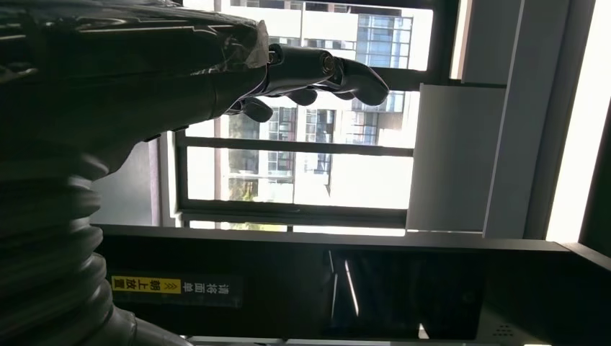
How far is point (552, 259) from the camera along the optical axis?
379mm

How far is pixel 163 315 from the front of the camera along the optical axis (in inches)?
16.23
